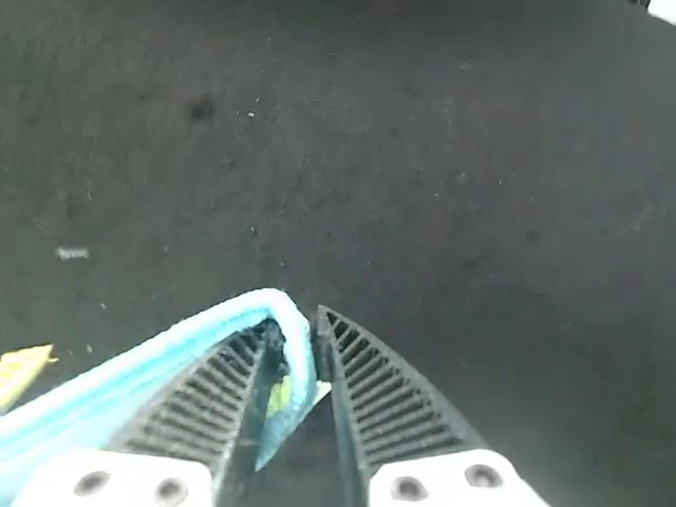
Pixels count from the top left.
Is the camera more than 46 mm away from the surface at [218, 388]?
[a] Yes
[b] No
[a]
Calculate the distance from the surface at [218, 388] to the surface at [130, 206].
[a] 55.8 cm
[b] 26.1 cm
[b]
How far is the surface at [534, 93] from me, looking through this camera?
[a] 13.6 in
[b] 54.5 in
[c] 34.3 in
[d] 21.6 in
[a]
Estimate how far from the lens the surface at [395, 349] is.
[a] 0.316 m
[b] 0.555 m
[a]
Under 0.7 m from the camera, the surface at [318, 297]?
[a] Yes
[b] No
[a]
